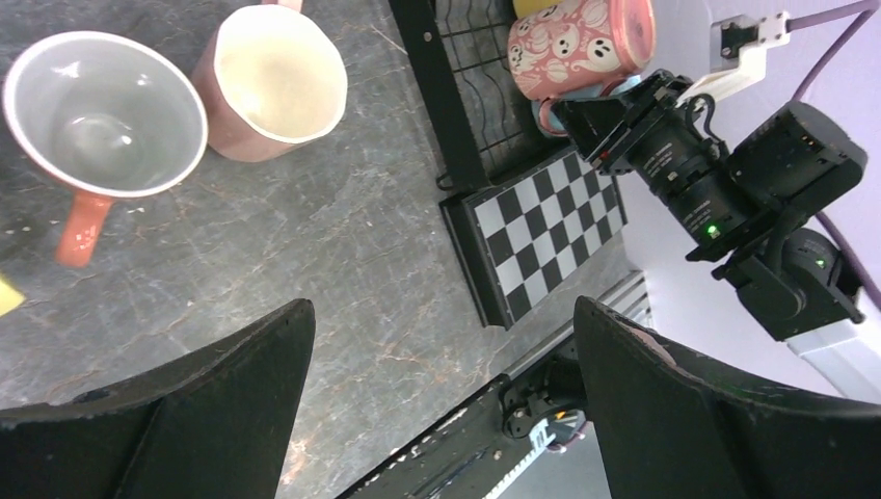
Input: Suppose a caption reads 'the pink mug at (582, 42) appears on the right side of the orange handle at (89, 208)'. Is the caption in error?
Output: no
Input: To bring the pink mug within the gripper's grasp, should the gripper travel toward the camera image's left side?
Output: no
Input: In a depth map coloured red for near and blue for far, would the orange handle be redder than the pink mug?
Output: yes
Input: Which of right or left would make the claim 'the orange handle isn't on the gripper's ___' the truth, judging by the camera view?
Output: right
